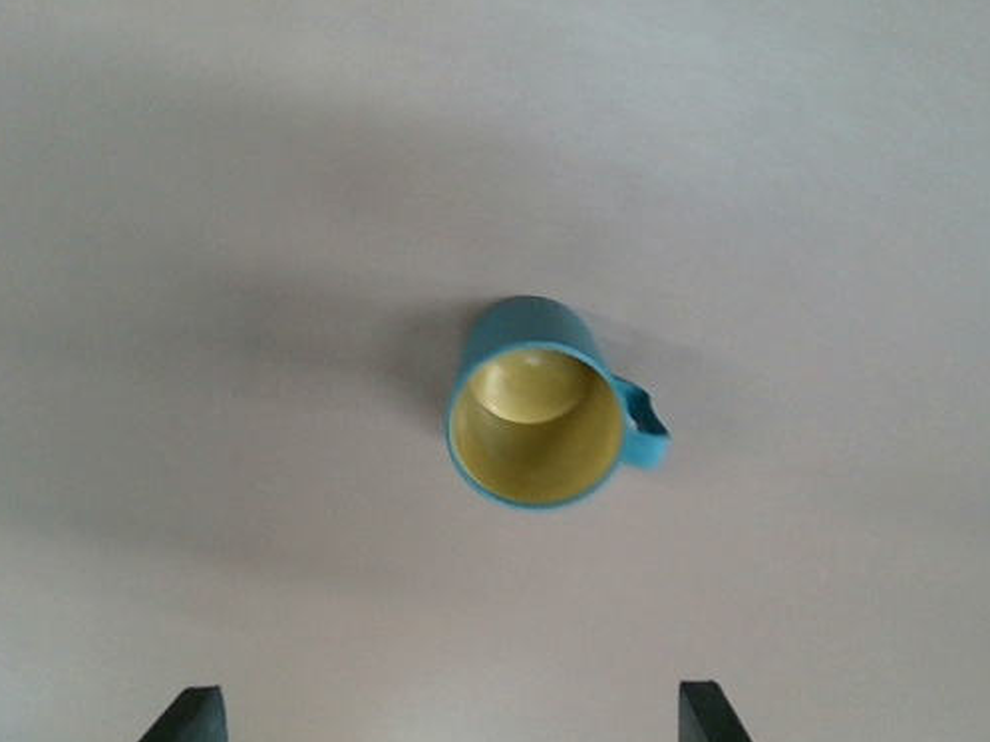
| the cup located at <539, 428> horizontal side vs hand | right |
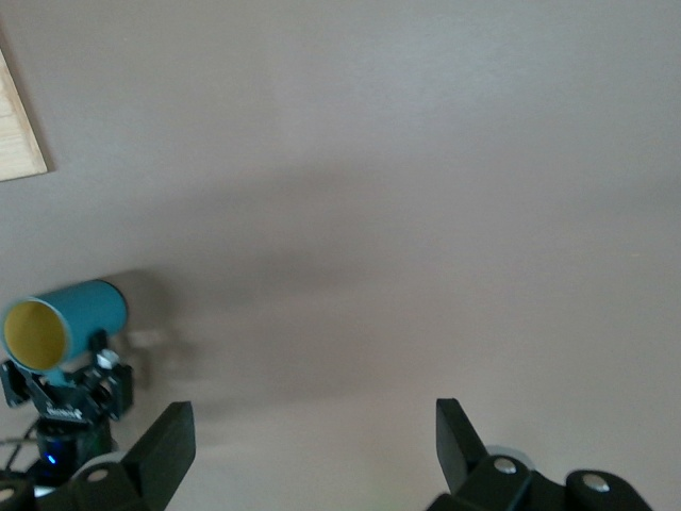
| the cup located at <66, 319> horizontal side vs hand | left |
